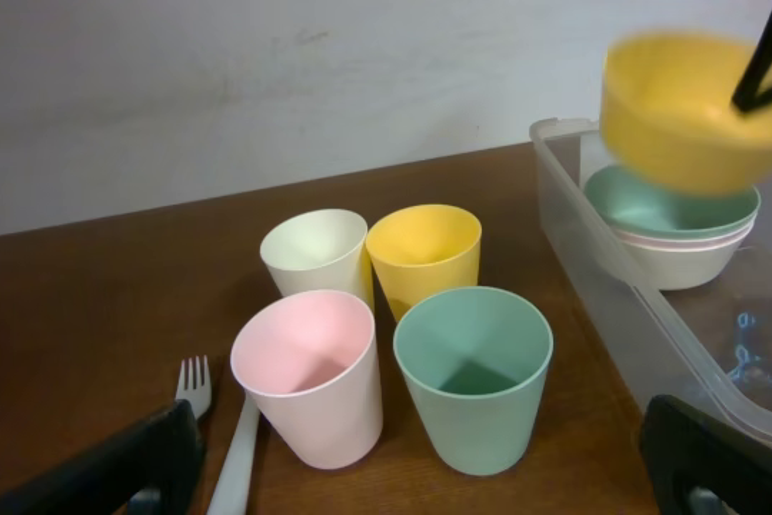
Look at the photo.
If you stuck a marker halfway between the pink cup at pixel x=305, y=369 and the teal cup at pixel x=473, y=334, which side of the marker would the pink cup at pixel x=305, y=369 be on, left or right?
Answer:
Left.
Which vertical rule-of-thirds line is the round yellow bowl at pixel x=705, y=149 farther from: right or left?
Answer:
Left.
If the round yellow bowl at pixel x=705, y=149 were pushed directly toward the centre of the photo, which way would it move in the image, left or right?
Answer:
Left.
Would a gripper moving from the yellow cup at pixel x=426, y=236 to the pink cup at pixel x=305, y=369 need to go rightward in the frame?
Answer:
No.
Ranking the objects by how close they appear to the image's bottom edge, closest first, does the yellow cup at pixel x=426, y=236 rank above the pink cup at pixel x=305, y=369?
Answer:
No.
